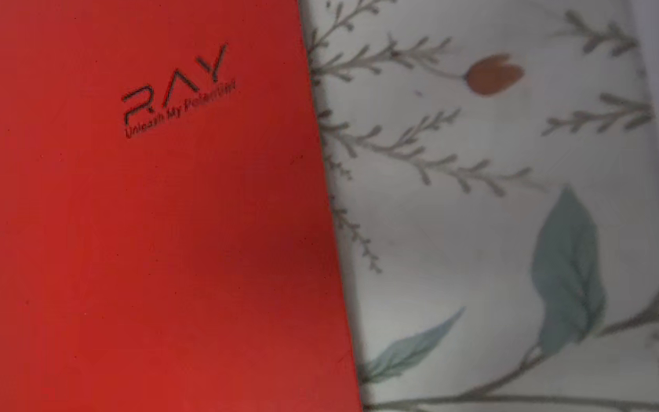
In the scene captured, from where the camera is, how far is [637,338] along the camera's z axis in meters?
0.109

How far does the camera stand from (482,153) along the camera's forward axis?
4.82 inches

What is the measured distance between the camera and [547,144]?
0.118 metres

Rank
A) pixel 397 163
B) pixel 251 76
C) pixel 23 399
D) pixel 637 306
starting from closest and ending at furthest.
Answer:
pixel 637 306 < pixel 397 163 < pixel 251 76 < pixel 23 399

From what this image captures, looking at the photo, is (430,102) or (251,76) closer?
(430,102)

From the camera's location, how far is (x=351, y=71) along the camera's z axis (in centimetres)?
13.7

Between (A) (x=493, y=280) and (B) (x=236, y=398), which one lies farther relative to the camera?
(B) (x=236, y=398)

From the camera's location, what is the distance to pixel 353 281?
0.132 metres

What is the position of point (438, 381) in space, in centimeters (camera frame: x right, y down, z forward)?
(2.2, 3.6, 12.1)

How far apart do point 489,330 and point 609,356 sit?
1.9 cm

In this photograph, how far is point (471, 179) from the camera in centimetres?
12.3

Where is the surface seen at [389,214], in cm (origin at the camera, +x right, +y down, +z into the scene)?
(1.2, 0.2, 13.0)

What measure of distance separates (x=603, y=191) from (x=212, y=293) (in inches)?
3.59

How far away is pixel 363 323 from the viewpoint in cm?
12.9

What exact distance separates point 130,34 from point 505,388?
0.145 metres

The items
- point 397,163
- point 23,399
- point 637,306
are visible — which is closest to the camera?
point 637,306

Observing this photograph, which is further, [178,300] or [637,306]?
[178,300]

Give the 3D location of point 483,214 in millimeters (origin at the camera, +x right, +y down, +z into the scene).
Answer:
(29, 2, 121)

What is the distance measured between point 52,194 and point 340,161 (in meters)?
0.120

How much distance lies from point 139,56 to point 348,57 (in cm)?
7.4

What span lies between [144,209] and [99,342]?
50 millimetres

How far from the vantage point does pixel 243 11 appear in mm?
153

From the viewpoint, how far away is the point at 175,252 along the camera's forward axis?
0.158 meters
